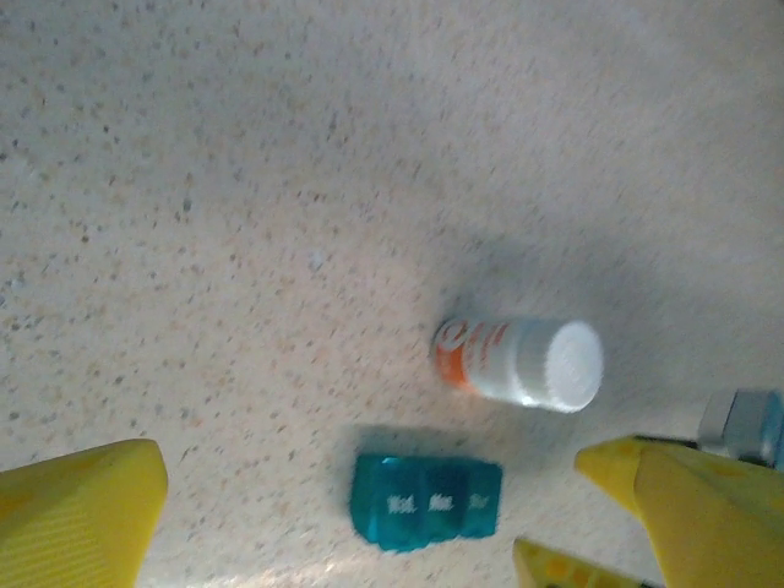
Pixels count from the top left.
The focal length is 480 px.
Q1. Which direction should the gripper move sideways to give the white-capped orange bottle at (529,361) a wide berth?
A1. Left.

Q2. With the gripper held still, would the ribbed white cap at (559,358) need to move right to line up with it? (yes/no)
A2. No.

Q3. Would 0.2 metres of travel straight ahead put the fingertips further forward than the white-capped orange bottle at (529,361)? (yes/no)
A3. Yes.

